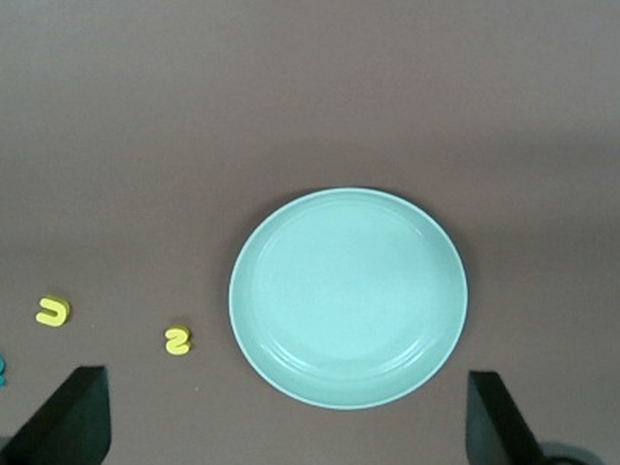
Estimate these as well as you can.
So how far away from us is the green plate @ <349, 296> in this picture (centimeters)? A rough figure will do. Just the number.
52
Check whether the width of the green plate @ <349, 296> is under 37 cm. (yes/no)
yes
